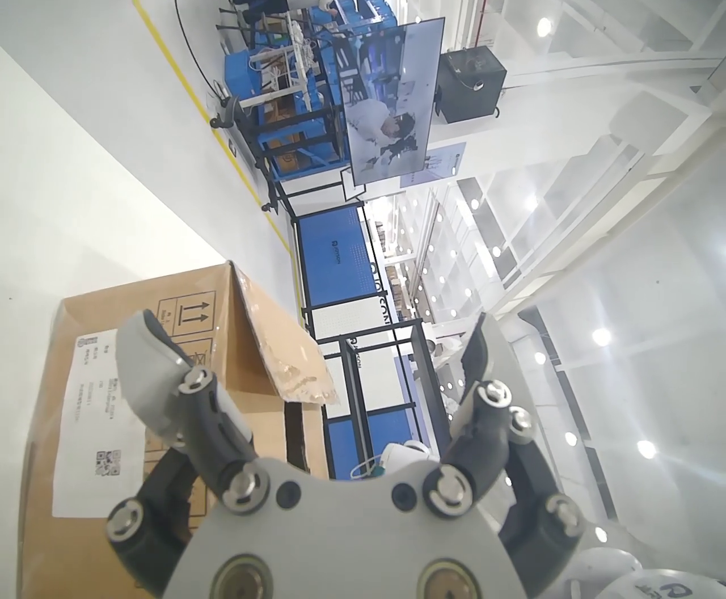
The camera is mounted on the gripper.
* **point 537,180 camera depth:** 408 cm
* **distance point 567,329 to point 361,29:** 538 cm
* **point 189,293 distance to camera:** 21 cm
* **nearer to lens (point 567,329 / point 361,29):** Point 361,29
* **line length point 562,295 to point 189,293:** 576 cm
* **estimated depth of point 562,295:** 452 cm
